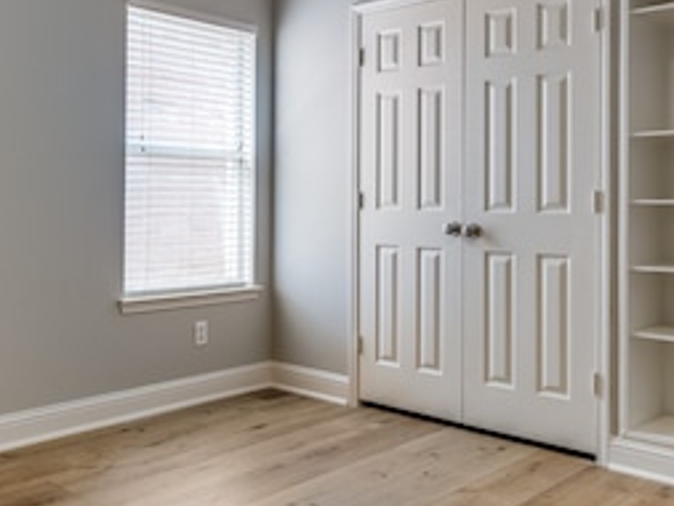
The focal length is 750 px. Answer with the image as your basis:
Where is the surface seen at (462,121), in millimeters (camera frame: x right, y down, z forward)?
(599, -666, 3816)

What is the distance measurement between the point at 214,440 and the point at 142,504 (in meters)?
0.79

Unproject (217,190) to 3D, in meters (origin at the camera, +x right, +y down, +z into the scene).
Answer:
(-0.71, -0.37, 4.29)

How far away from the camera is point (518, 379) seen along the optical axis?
3.71m

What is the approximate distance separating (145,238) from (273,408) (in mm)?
1165

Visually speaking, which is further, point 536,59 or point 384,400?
point 384,400

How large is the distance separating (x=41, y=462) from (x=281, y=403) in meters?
1.45

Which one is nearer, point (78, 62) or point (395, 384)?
point (78, 62)

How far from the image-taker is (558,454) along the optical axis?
357 cm

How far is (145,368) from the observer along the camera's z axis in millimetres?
3933

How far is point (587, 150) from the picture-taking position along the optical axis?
136 inches

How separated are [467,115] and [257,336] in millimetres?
1814

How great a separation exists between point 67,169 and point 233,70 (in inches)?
50.3

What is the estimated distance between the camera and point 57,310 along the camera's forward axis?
11.5ft

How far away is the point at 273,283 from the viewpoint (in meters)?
4.65

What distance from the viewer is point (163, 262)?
4038 mm

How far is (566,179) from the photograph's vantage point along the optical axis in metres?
3.52

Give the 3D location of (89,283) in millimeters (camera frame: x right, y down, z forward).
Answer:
(-1242, 147, 3639)

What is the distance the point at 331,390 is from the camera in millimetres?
4396

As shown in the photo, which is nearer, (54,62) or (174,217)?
(54,62)

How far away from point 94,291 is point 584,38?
2570mm
